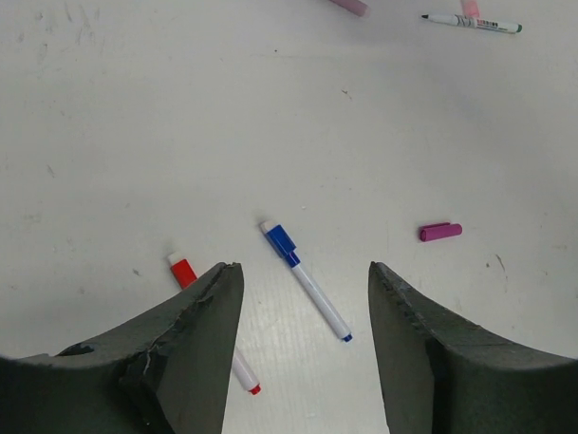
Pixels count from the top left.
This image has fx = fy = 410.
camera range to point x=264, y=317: 30.5 cm
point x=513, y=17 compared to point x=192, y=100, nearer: Point x=192, y=100
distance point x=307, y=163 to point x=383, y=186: 7.2 cm
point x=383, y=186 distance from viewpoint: 36.3 cm
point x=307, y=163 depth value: 34.7 cm
